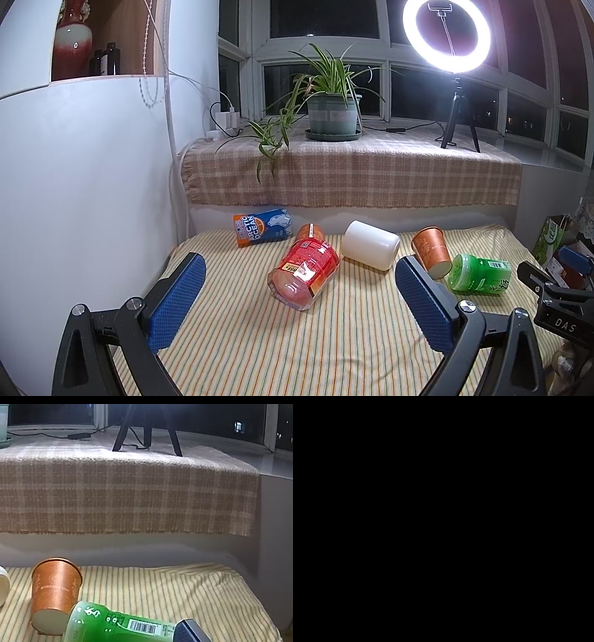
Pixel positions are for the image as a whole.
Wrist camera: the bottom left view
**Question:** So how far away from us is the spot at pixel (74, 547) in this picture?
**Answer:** 0.470 m

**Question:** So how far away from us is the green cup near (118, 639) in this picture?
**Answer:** 0.261 m

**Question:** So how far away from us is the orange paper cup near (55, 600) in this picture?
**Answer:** 0.299 m

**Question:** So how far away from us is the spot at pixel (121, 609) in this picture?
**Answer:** 0.380 m

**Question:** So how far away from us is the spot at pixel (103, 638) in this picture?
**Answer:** 0.260 m

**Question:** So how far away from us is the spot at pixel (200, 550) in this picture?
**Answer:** 0.538 m

